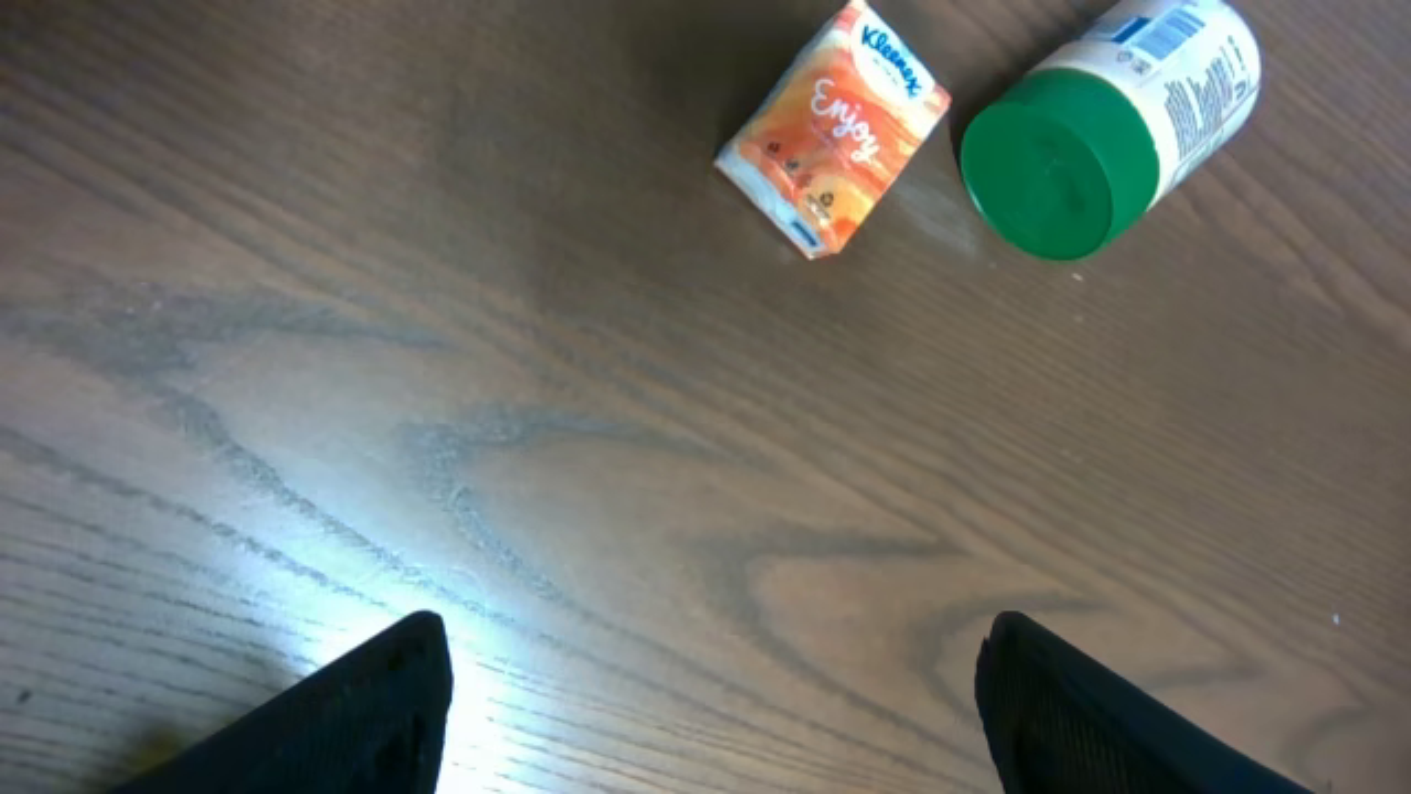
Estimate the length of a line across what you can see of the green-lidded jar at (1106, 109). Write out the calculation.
True size ≈ 6.1 cm
Edges: (1059, 52), (1171, 188)
Size in pixels = √((1171 − 1059)² + (188 − 52)²) = 176 px
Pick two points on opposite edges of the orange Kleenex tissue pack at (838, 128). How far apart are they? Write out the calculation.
True size ≈ 7.5 cm
Edges: (769, 214), (906, 46)
Size in pixels = √((906 − 769)² + (214 − 46)²) = 217 px
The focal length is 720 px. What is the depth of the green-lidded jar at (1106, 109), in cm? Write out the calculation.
Distance from the camera = focal length × true size / size in pixels = 720 × 6.1 / 176 = 25.0 cm
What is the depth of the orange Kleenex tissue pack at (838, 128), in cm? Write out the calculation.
Distance from the camera = focal length × true size / size in pixels = 720 × 7.5 / 217 = 24.9 cm
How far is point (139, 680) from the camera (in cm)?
21.5
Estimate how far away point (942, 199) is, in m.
0.286
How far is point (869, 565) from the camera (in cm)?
28.6
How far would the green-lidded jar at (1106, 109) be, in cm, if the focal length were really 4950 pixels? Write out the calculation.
Distance from the camera = focal length × true size / size in pixels = 4950 × 6.1 / 176 = 171.6 cm
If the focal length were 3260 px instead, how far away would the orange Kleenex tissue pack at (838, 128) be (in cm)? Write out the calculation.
Distance from the camera = focal length × true size / size in pixels = 3260 × 7.5 / 217 = 112.7 cm
